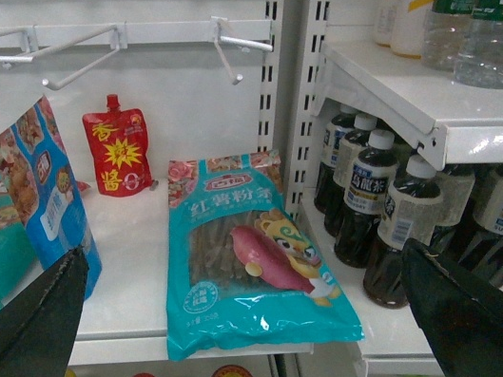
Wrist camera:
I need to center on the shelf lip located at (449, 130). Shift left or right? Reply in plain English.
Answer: Measured against the claw, the shelf lip located at (449, 130) lies right.
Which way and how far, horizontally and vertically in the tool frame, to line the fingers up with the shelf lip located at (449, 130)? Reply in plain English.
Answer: The alignment correction needed for the shelf lip located at (449, 130) in the end effector's frame is 0.18 m to the right and 0.05 m down.
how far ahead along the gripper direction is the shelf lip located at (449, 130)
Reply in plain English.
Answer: Ignoring sideways offset, the shelf lip located at (449, 130) is ahead of the fingertips along the gripper's axis by 0.20 m.
